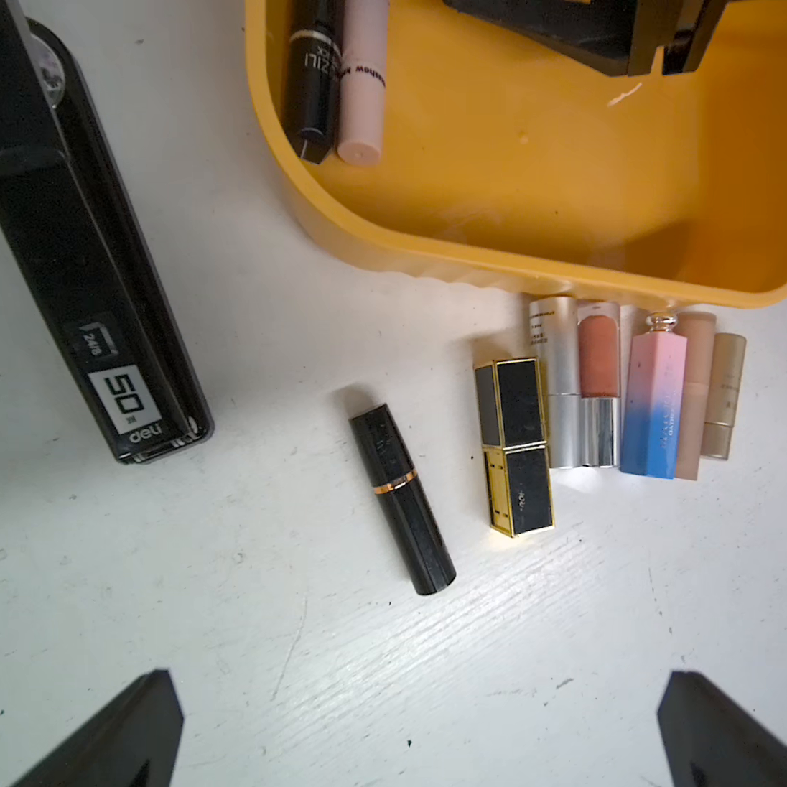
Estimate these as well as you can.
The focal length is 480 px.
**Moving from the round black lipstick to the stapler, does the horizontal pixel coordinate increase?**
no

**Would pulling the round black lipstick toward the stapler mean dragging it to the right in the image?**
no

